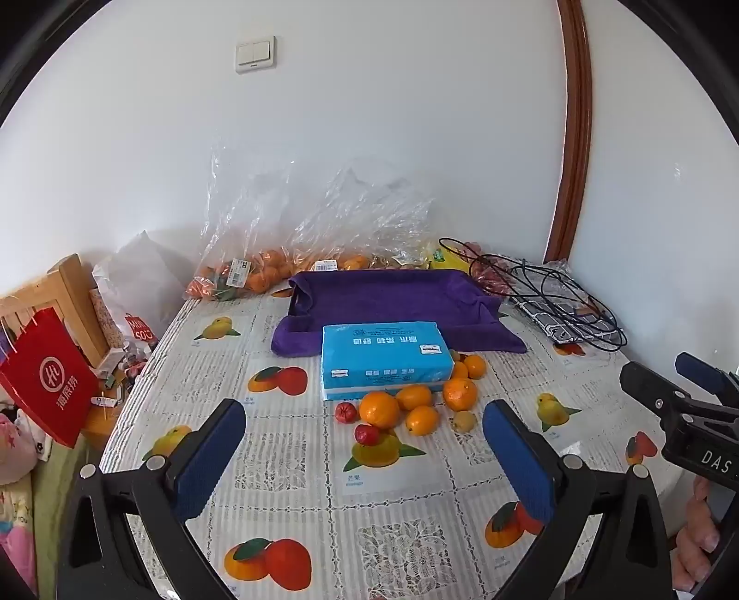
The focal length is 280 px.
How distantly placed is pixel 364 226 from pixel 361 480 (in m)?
0.471

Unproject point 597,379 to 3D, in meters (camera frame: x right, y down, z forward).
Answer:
(0.395, 0.101, 0.359)

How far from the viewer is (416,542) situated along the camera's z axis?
0.203 meters

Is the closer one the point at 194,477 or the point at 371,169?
the point at 194,477

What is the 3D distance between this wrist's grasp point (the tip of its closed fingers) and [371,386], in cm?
20.7

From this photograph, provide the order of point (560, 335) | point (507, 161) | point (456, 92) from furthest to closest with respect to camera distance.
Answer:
point (507, 161), point (456, 92), point (560, 335)

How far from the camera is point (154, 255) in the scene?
1.689ft

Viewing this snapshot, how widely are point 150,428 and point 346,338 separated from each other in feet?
0.990

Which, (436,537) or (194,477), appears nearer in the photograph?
(194,477)

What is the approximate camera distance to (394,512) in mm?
230

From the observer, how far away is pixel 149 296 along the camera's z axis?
512 millimetres

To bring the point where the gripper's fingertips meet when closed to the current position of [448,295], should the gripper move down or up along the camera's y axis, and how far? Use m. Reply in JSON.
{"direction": "up", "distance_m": 0.085}

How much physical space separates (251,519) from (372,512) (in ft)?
0.400

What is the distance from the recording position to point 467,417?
0.306m

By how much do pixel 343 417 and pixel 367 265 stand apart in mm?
357

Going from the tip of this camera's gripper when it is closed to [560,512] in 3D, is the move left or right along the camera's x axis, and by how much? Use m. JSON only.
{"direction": "right", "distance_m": 0.047}

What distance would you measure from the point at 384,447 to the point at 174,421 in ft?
0.905

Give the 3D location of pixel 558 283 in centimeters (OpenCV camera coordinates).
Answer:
(46.2, -8.7, 56.8)

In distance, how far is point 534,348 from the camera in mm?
429

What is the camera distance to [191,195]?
21.09 inches

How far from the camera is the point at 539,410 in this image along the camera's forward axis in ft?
1.074

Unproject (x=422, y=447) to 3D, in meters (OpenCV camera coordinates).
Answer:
(0.063, 0.143, 0.293)

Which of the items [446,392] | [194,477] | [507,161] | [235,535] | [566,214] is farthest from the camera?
[566,214]

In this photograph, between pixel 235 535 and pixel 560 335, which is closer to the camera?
pixel 235 535

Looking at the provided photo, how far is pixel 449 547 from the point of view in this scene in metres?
0.196

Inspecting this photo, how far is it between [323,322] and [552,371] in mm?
391

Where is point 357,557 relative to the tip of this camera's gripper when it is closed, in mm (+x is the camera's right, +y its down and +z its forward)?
(-8, 181, 61)
